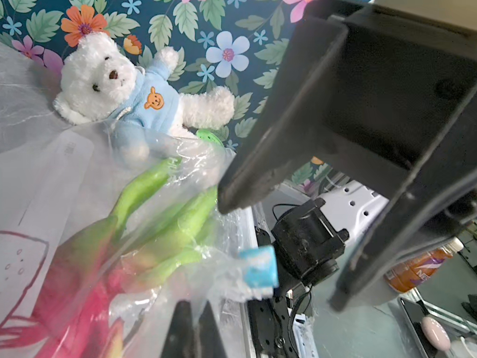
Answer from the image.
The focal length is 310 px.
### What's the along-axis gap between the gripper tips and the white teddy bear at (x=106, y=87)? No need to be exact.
40 cm.

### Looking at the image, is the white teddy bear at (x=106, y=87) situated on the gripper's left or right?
Left.

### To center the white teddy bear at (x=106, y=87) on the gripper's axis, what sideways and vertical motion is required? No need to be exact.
Left by 14 cm; down by 7 cm.

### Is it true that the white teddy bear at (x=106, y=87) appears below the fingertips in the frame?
No.

